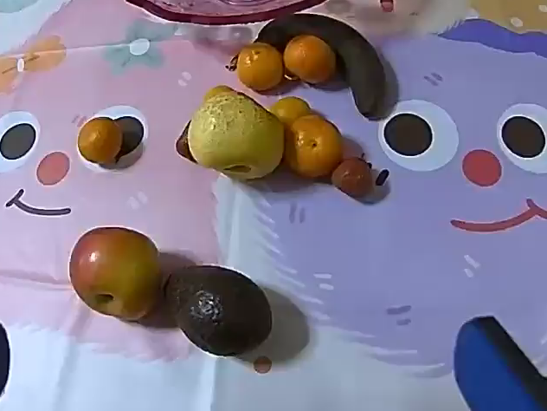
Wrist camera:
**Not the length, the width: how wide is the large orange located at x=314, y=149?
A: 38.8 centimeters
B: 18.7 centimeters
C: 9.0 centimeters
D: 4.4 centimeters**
D

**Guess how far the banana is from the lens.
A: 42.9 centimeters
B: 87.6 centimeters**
A

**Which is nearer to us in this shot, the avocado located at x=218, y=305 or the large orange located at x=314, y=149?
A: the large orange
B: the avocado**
B

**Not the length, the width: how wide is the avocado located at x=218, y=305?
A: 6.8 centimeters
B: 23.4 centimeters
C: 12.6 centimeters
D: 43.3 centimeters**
A

